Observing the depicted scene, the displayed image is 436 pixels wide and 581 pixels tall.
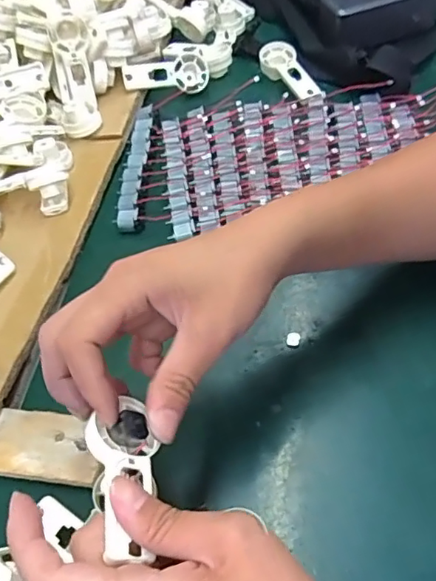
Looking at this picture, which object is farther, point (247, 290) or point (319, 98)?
point (319, 98)

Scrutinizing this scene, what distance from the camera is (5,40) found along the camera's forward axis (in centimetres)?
60.8

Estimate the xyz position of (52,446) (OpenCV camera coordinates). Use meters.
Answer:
(-0.115, 0.108, 0.366)

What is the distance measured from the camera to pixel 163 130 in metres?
0.59

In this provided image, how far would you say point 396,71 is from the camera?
1.821ft

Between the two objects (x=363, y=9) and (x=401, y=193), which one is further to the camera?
(x=363, y=9)

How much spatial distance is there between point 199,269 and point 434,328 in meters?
0.22

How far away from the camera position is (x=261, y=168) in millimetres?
524

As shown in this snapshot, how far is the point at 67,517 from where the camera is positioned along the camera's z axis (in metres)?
0.33

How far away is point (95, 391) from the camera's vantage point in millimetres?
271

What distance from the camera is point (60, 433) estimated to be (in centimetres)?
37.2

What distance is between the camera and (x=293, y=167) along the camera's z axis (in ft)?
1.70

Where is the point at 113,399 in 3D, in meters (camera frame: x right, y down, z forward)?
(-0.054, 0.057, 0.276)

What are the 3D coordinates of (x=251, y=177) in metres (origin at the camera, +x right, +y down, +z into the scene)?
(0.032, -0.104, 0.518)

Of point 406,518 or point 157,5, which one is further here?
point 157,5

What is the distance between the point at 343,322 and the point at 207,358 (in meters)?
0.18

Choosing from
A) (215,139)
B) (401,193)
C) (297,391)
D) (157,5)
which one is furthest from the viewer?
(157,5)

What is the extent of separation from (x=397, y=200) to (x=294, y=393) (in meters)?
0.15

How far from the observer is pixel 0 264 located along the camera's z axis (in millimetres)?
472

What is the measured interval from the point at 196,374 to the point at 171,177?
299 mm

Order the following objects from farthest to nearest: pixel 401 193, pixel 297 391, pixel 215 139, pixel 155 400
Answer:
pixel 215 139 → pixel 297 391 → pixel 401 193 → pixel 155 400

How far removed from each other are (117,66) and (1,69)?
118 millimetres

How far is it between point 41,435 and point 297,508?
0.18 metres
